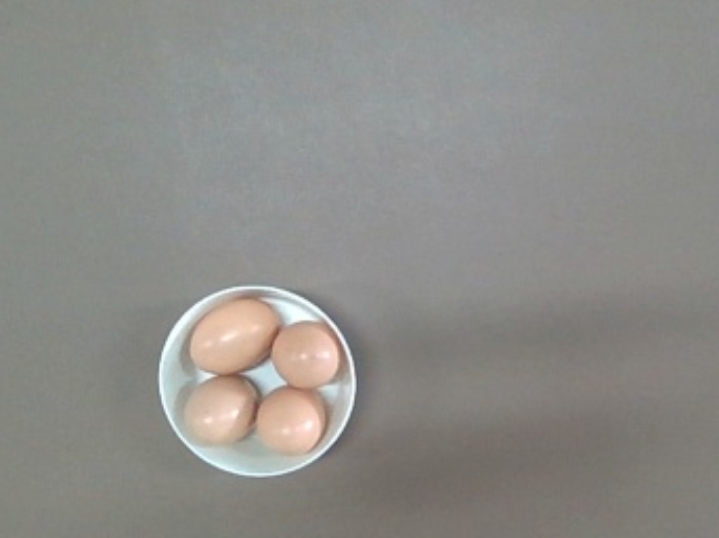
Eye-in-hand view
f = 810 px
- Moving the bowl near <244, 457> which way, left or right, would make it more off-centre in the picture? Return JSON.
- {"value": "left"}
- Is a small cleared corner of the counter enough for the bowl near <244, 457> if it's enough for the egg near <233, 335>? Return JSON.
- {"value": "no"}
